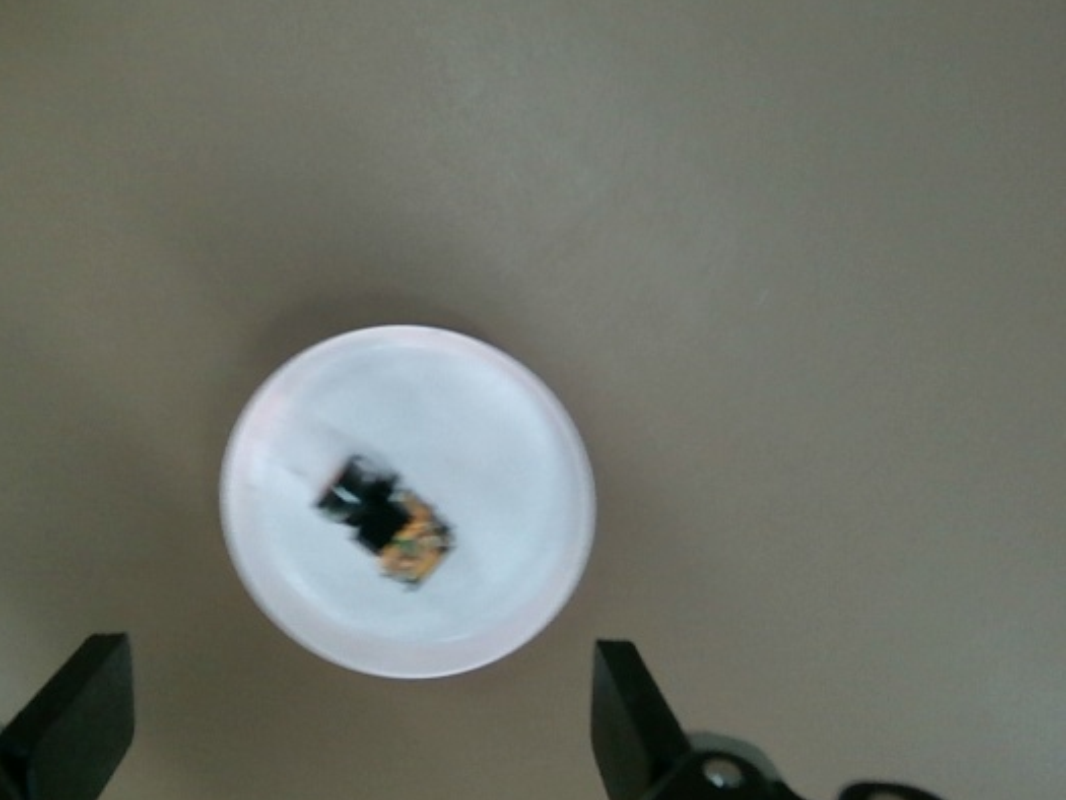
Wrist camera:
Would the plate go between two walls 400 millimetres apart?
yes

